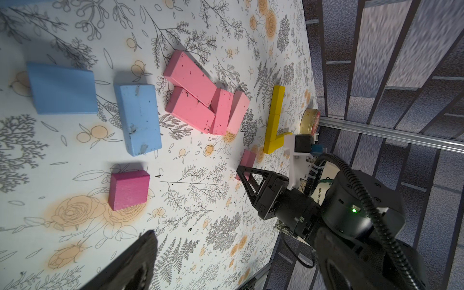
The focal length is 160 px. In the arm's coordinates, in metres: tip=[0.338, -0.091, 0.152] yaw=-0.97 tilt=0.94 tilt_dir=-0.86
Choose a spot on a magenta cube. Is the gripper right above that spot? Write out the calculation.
Magenta cube: pixel (129, 190)
Where the gripper would land: (131, 167)
Gap right in the image ≈ -0.011 m
Gap up in the image ≈ -0.013 m
Image right, in the arm's axes = (cos(yaw), sin(yaw)) = (cos(-0.97), sin(-0.97)) = (0.565, -0.825)
Image up, in the arm's axes = (-sin(yaw), cos(yaw)) = (0.825, 0.565)
Move = gap right × image right + gap up × image up = -0.011 × (0.565, -0.825) + (-0.013) × (0.825, 0.565) = (-0.017, 0.002) m
Goal = tip + move = (0.338, -0.091) + (-0.017, 0.002) = (0.321, -0.089) m
Distance to move = √((-0.017)² + 0.002²) = 0.017 m
Lined up (within 0.02 m)? 0.017 < 0.02, so yes
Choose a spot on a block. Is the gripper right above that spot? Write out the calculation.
Block: pixel (248, 157)
Where the gripper would land: (131, 167)
Gap right in the image ≈ 0.202 m
Gap up in the image ≈ -0.066 m, ignoring height (the point only appears above the landing spot because of the viewpoint)
Image right, in the arm's axes = (cos(yaw), sin(yaw)) = (cos(-0.97), sin(-0.97)) = (0.565, -0.825)
Image up, in the arm's axes = (-sin(yaw), cos(yaw)) = (0.825, 0.565)
Move = gap right × image right + gap up × image up = 0.202 × (0.565, -0.825) + (-0.066) × (0.825, 0.565) = (0.060, -0.204) m
Goal = tip + move = (0.338, -0.091) + (0.060, -0.204) = (0.398, -0.295) m
Distance to move = √(0.060² + (-0.204)²) = 0.213 m
Lined up (within 0.02 m)? 0.213 ≥ 0.02, so no
